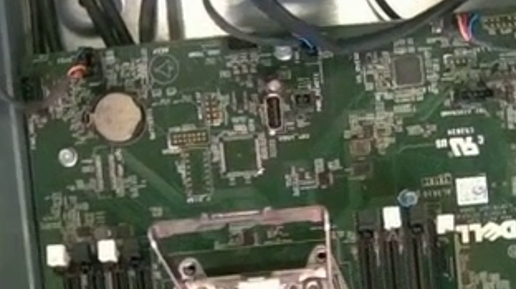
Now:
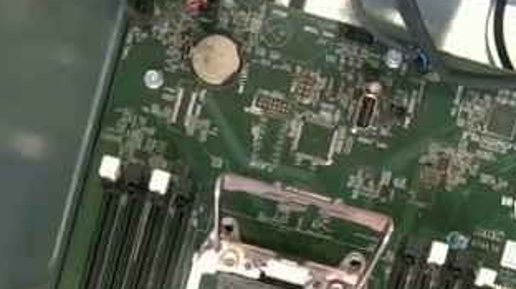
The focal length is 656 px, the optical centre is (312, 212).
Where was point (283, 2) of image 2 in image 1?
[163, 38]
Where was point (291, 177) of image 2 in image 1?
[229, 198]
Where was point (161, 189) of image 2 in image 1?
[112, 257]
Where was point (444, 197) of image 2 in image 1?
[380, 162]
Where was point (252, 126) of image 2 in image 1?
[176, 165]
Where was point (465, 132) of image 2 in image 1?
[377, 94]
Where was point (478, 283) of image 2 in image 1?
[440, 231]
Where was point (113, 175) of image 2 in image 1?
[62, 262]
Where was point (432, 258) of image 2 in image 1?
[388, 224]
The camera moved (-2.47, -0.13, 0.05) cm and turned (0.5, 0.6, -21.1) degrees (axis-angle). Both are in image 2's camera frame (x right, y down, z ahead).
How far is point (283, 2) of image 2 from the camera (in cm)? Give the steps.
In image 1: (163, 38)
Lens distortion: small
Without the rotation = (163, 38) rotated by (-0.5, -0.6, 21.1) degrees = (228, 1)
Disparity in x = 228 − 283 = -55 px
Pixels from centre = 228 − 312 = -84 px
Depth = (focal length × move right − pixels from centre × move ahead) / disparity = (656 × (-2.47) − (-84) × 0.05) / (-55) = (-1620.32 − (-4.2)) / (-55) = -1616.12 / (-55) = 29.4 cm
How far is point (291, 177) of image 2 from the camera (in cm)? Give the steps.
In image 1: (229, 198)
Lens distortion: small
Without the rotation = (229, 198) rotated by (-0.5, -0.6, 21.1) degrees = (232, 173)
Disparity in x = 232 − 291 = -59 px
Pixels from centre = 232 − 312 = -80 px
Depth = (focal length × move right − pixels from centre × move ahead) / disparity = (656 × (-2.47) − (-80) × 0.05) / (-59) = (-1620.32 − (-4)) / (-59) = -1616.32 / (-59) = 27.4 cm
